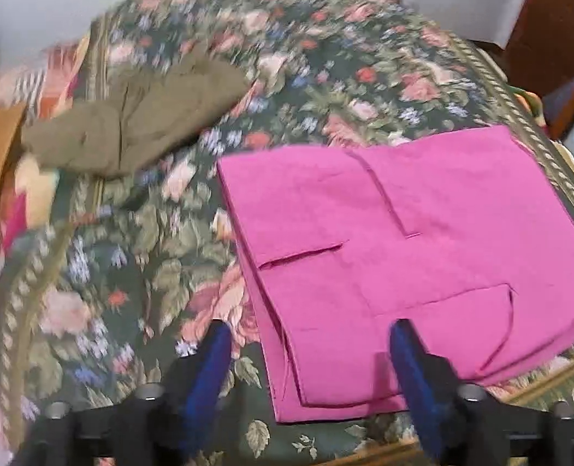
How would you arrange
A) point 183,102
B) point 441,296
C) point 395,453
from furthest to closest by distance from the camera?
point 183,102
point 441,296
point 395,453

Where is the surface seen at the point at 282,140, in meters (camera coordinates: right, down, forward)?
(-0.005, -0.086, 0.302)

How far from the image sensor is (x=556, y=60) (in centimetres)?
141.1

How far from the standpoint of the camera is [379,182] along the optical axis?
0.758 feet

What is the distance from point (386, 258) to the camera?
0.192 meters

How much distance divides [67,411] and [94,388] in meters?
0.195

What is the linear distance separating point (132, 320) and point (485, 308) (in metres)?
0.269

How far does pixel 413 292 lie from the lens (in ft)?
0.580

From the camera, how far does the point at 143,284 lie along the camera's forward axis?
11.17 inches

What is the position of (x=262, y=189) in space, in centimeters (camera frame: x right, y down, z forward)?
(-1.6, -2.9, 21.8)

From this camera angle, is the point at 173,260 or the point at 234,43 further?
the point at 234,43

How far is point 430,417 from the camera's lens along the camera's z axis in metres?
0.068

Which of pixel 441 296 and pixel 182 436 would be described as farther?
pixel 441 296

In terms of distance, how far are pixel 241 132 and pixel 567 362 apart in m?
0.325

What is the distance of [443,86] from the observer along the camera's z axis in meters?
0.409

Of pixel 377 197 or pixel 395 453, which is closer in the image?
pixel 395 453

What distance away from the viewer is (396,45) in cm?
43.7

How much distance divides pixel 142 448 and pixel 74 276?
289 mm

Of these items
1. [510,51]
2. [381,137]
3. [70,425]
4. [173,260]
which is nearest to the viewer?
[70,425]

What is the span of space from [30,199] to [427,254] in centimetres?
40.6

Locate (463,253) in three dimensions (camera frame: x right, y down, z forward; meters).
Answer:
(0.123, 0.014, 0.211)

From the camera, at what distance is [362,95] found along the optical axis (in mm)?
379

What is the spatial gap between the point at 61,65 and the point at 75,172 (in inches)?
23.11
